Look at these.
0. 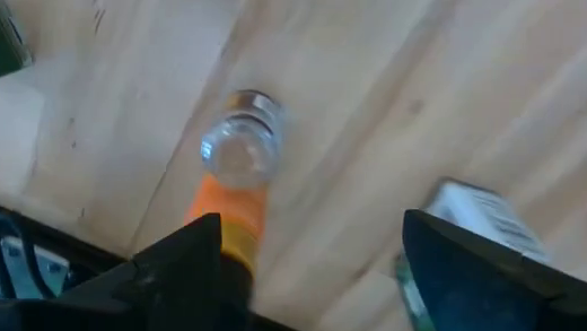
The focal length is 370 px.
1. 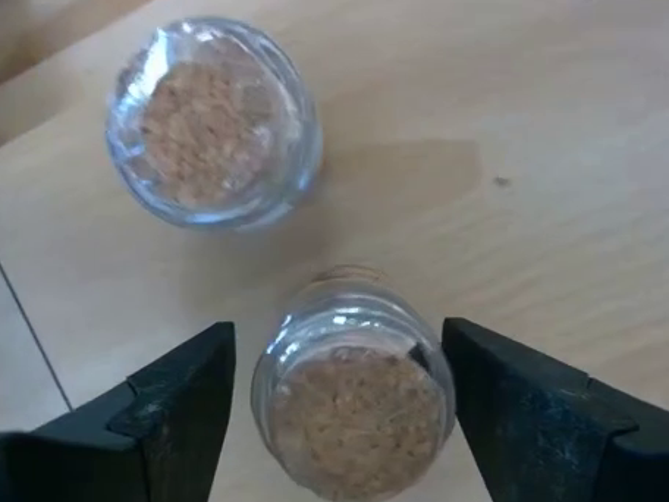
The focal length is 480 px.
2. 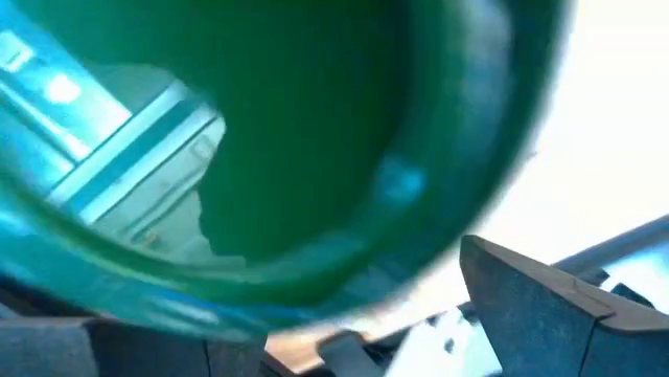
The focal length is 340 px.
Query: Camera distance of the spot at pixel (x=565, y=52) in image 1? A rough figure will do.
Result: 0.13m
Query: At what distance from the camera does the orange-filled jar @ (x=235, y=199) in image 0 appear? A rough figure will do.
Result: 0.20m
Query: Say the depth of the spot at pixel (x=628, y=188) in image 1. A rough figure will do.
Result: 0.14m
